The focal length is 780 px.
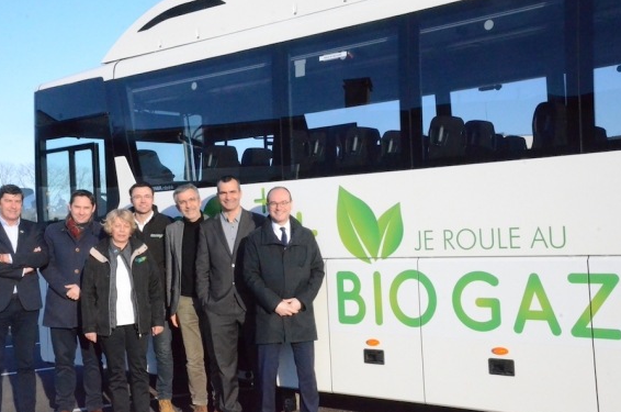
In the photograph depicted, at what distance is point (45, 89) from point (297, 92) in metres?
4.11

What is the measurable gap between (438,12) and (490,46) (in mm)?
533

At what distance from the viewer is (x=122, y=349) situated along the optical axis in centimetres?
689

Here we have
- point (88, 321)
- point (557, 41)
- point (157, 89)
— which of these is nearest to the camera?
point (557, 41)

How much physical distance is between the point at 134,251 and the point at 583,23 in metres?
4.17

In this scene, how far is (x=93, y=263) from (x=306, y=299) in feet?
6.32

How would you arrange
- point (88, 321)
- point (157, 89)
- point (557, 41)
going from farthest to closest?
point (157, 89) → point (88, 321) → point (557, 41)

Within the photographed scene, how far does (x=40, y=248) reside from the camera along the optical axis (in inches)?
285

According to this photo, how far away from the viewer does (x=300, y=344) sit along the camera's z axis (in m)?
6.72

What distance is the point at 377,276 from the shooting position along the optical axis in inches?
262

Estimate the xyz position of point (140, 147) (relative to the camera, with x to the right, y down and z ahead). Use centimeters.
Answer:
(-188, -64, 863)

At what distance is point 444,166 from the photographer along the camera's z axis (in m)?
6.31

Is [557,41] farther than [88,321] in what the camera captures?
No

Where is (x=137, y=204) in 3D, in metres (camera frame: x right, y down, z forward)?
(-1.67, -0.01, 7.53)

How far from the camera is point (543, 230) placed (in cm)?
582

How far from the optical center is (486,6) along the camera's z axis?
611cm

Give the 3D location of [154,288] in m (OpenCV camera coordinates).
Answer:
(-1.41, 0.74, 7.06)

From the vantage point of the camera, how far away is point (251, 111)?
7622 millimetres

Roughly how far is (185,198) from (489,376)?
125 inches

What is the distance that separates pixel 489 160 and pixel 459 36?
1050 mm

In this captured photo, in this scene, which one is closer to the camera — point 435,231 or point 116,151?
point 435,231

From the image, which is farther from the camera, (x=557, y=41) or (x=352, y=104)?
(x=352, y=104)

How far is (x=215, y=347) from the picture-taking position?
7.09 meters
